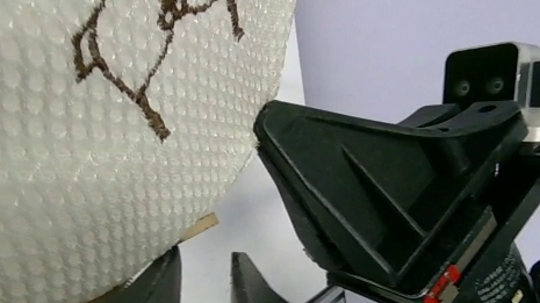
**Question:** Can you tell me the distance from the gripper's fingers to the fabric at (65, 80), in inches?
**Answer:** 3.3

